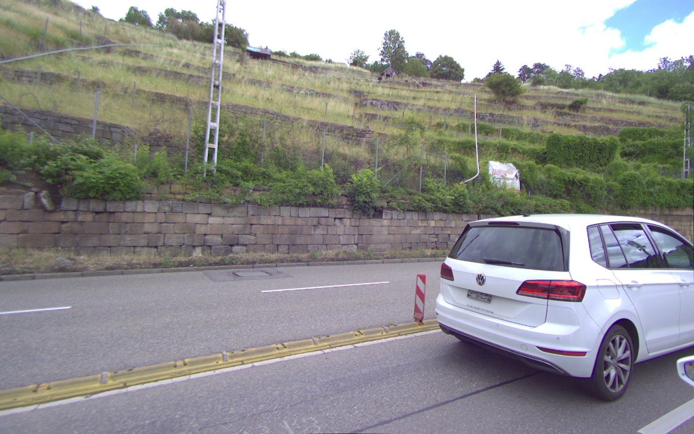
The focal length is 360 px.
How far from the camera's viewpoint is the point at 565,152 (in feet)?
72.9

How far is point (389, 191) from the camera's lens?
13.9 metres

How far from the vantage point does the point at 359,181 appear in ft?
42.0

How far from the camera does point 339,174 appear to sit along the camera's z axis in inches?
537

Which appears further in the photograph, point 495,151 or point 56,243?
point 495,151

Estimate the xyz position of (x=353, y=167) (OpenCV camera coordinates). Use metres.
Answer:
(0.17, -2.08, 14.74)

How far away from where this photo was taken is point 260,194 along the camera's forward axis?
1101 centimetres

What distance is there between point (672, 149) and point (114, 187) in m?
34.3

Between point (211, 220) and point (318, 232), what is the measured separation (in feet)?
11.1

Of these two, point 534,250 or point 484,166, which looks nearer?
point 534,250

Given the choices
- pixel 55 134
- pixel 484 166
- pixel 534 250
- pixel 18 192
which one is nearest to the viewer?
pixel 534 250

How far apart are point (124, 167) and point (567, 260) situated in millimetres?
9810

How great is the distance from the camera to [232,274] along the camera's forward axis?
8350 millimetres

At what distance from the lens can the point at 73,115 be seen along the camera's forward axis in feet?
36.1

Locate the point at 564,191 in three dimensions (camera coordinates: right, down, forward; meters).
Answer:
(11.32, -1.41, 18.79)

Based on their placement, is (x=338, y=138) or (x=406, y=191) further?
(x=406, y=191)

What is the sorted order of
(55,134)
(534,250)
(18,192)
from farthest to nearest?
(55,134) > (18,192) > (534,250)

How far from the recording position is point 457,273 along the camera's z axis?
2.81 metres

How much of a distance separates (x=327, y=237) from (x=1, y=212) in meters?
8.14

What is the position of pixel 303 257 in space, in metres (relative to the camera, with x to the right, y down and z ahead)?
(-1.42, 1.12, 10.88)

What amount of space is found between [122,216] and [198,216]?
179 centimetres

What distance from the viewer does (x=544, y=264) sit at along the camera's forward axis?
277cm

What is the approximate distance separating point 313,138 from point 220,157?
11.2 ft
